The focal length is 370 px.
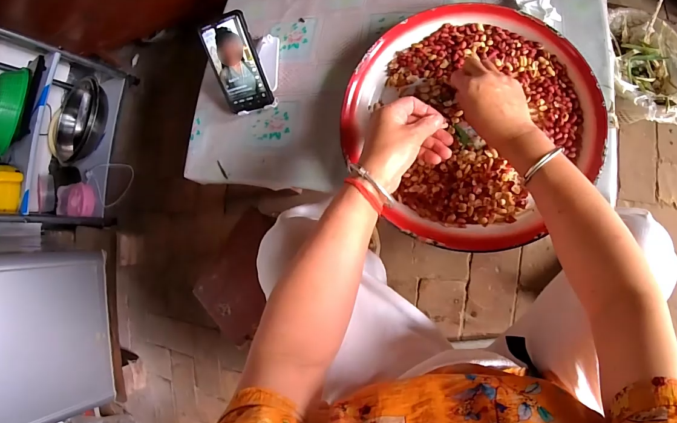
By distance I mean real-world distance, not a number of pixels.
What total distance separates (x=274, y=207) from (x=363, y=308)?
62.4cm

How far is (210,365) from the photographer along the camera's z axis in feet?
3.62

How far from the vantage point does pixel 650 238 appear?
29.6cm

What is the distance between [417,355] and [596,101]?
1.380ft

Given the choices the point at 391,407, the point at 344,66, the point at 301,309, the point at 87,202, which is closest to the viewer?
the point at 391,407

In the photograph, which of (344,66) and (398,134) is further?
(344,66)

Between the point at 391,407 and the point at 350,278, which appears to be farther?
the point at 350,278

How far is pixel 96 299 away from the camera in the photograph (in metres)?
0.98

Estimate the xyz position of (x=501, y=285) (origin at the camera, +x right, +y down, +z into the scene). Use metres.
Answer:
(0.382, 0.172, 0.806)

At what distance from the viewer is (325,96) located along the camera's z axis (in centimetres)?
55.6

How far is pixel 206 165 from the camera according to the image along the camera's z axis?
627 mm

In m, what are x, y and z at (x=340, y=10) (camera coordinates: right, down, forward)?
(-0.008, -0.336, 0.558)

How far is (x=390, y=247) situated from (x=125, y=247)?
91.3cm

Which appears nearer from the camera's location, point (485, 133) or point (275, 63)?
point (485, 133)

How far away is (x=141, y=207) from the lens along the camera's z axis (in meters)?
1.31

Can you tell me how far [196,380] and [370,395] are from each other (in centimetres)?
106.9

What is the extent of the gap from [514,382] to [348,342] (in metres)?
0.21

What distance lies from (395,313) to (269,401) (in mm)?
223

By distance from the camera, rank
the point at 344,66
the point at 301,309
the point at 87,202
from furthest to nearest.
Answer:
1. the point at 87,202
2. the point at 344,66
3. the point at 301,309

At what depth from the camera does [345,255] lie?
1.238 feet

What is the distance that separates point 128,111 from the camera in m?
1.41

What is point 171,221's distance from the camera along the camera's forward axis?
1.24 meters

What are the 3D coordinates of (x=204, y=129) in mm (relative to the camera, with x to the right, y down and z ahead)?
(-247, -151, 639)
